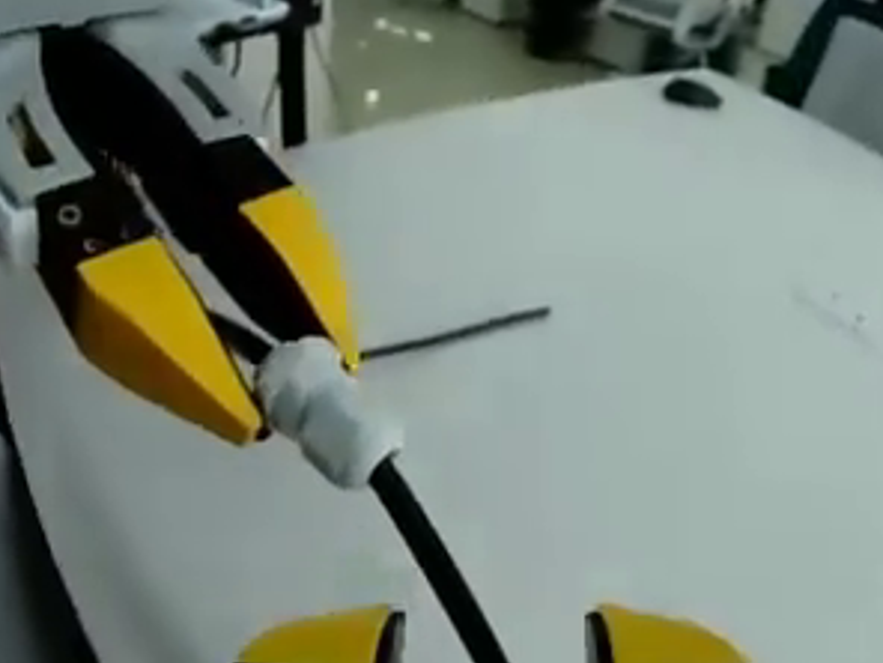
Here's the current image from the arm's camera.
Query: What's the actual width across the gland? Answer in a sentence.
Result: A gripper closing on the gland needs an opening of about 0.7 in.
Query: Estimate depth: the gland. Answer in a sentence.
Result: Looking through the camera, the gland is about 4.6 in away.
